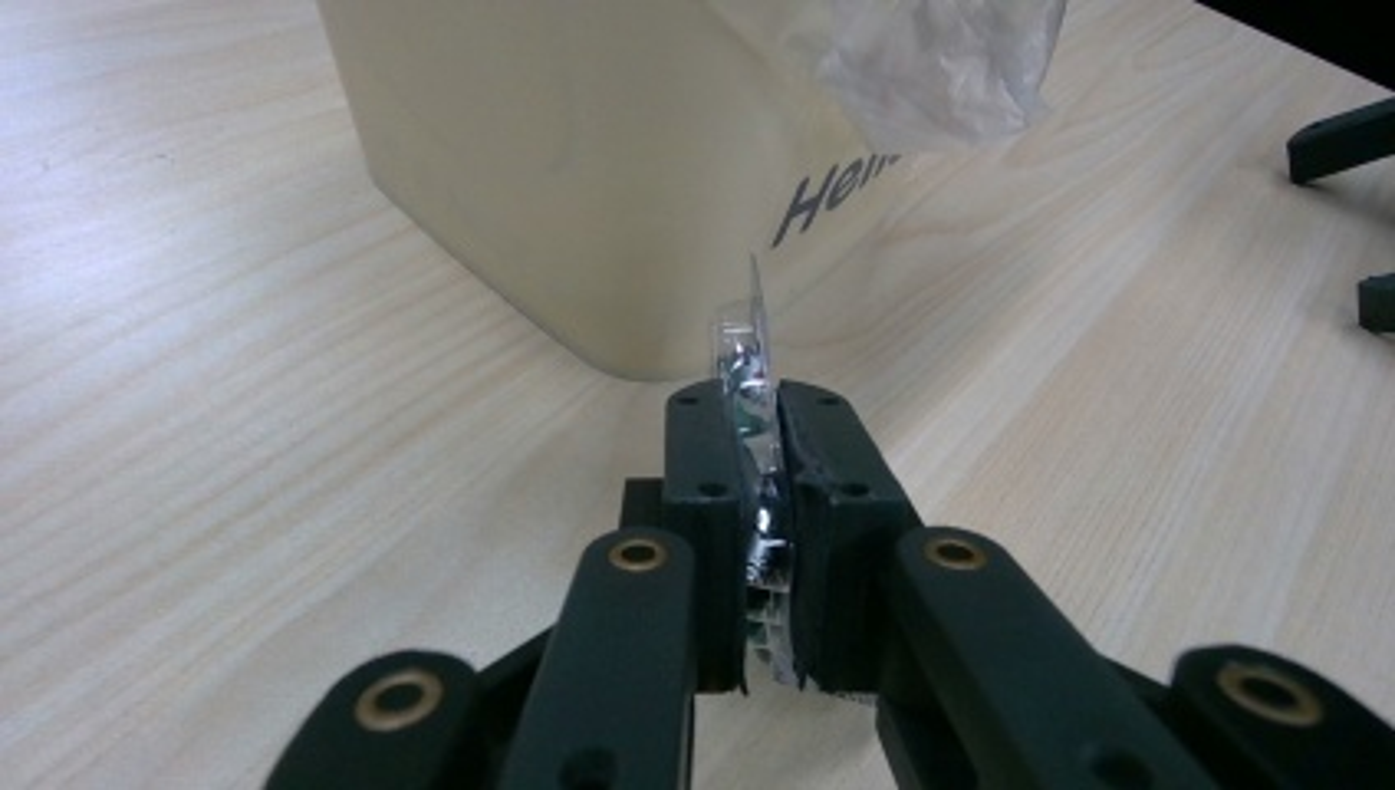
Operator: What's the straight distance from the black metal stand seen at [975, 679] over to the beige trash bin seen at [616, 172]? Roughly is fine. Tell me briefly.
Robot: About 112mm apart.
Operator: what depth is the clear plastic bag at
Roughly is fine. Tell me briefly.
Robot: Estimated at 135mm.
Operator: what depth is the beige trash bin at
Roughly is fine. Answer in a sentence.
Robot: Its depth is about 143mm.
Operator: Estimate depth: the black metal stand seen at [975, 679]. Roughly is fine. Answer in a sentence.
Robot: It's roughly 68mm from the lens.
